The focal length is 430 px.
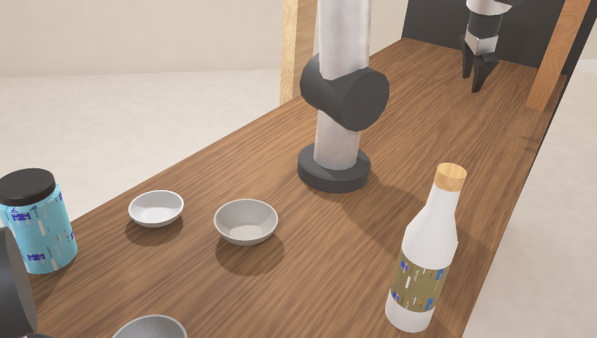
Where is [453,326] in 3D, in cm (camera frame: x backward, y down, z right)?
(-56.8, 20.7, 20.4)

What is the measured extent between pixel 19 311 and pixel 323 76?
0.527m

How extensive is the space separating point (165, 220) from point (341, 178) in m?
0.309

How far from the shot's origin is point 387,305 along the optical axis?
570 mm

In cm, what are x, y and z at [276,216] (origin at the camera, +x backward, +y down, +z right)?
(-67.8, 7.5, -3.5)

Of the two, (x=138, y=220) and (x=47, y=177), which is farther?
(x=138, y=220)

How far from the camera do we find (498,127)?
106.8 centimetres

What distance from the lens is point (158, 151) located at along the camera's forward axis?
235.3cm

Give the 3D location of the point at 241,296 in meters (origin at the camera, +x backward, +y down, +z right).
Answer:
(-0.586, 0.173, -0.077)

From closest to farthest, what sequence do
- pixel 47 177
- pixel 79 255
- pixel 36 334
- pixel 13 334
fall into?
pixel 13 334
pixel 36 334
pixel 47 177
pixel 79 255

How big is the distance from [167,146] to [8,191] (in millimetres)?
1914

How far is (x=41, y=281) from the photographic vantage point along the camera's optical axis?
58.6 centimetres

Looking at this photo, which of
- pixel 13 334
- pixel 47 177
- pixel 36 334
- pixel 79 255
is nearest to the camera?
pixel 13 334

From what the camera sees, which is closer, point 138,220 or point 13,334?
point 13,334

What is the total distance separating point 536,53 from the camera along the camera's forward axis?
1.450 meters

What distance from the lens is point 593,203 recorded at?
7.245ft

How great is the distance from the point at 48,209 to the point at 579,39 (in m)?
1.528

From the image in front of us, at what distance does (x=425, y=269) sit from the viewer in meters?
0.494

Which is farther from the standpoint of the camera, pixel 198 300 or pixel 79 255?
pixel 79 255

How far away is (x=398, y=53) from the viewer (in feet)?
4.926

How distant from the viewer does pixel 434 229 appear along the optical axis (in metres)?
0.474

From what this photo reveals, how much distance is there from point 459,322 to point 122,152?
6.957 feet

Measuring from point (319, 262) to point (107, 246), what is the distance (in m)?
0.318
